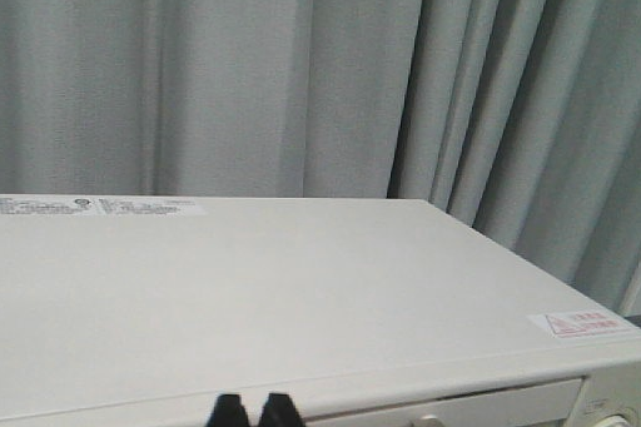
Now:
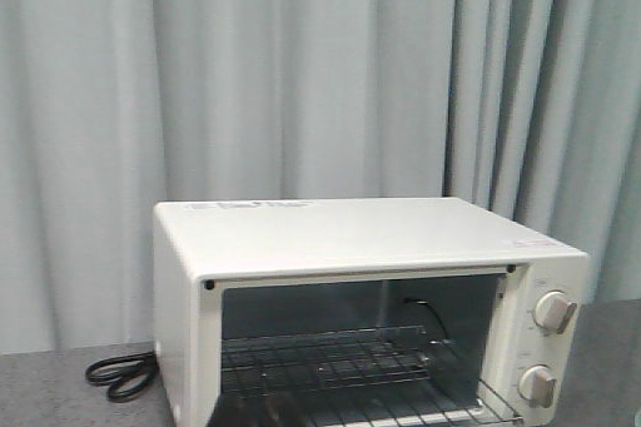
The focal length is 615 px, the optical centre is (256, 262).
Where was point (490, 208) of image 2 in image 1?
[445, 205]
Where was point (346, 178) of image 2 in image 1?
[250, 154]
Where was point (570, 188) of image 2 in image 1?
[546, 183]
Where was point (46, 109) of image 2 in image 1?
out of view
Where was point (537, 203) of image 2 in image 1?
[506, 202]
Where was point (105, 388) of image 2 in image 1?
out of view
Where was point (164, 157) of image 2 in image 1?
out of view
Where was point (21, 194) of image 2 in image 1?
out of view
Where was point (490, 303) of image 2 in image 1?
hidden
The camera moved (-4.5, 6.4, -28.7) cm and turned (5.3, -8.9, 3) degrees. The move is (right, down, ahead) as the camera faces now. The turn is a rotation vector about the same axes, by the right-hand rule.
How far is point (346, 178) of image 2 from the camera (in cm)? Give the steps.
Same point in image 1: (250, 154)
Lens distortion: small
With the camera's turn undone = (250, 154) rotated by (-5.3, 8.9, -3) degrees = (342, 209)
Shift in y = 209 - 178 = 31 px
Pixels from centre = 209 - 262 = -53 px
Depth = (focal length * move down - pixels from centre * move ahead) / shift = (615 * 6.4 - (-53) * (-28.7)) / 31 = (3936 - 1521.1) / 31 = 2414.9 / 31 = 77.9 cm
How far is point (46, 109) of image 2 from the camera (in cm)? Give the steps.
Same point in image 1: out of view, so can't triangulate
Depth: about 65.6 cm
